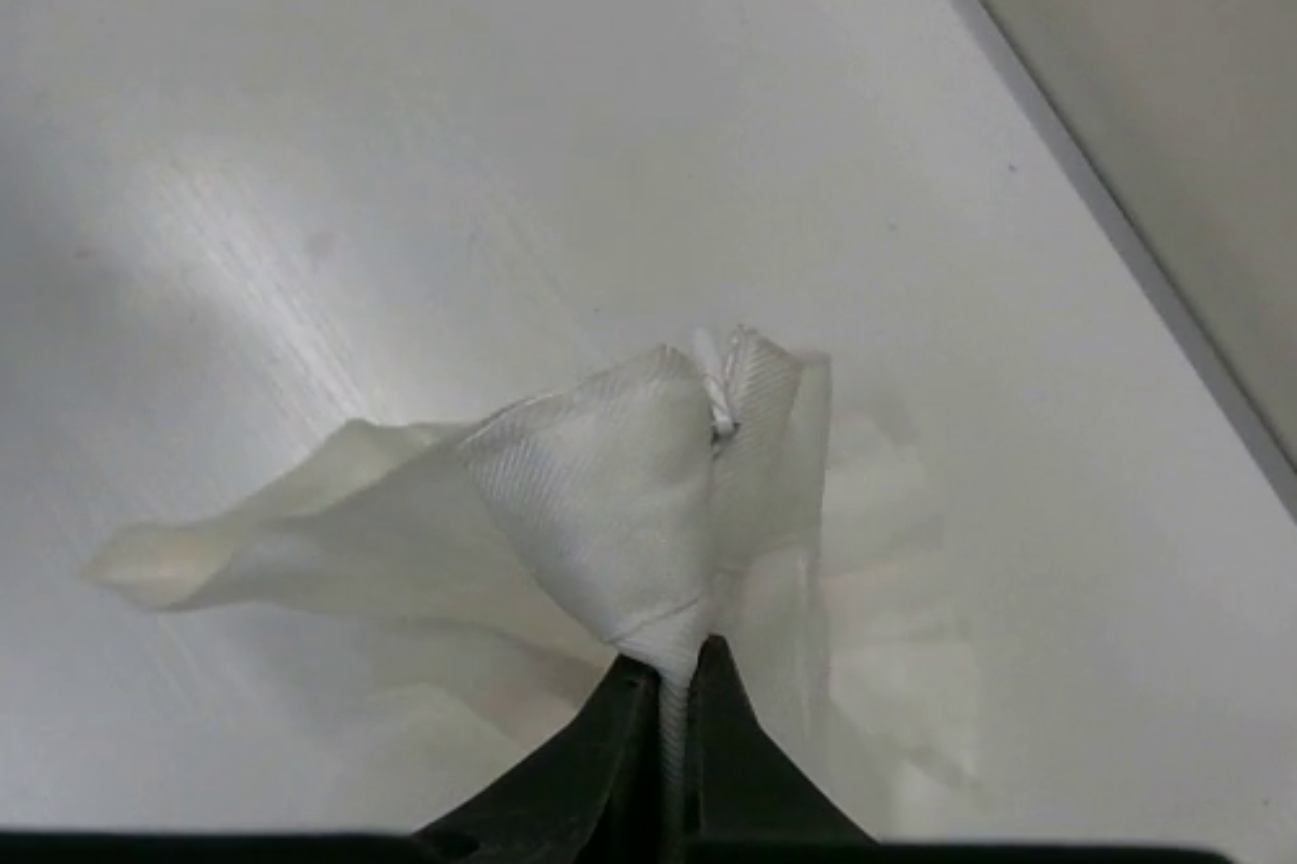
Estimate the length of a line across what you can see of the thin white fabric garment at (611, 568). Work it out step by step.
Physical size ~ 37.3 cm
Endpoints: (111, 540), (943, 588)
Apparent size = sqrt((943 - 111)**2 + (588 - 540)**2) = 833 px
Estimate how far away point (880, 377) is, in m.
0.509
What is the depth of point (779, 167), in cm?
50.7
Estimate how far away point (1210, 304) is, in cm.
55.3
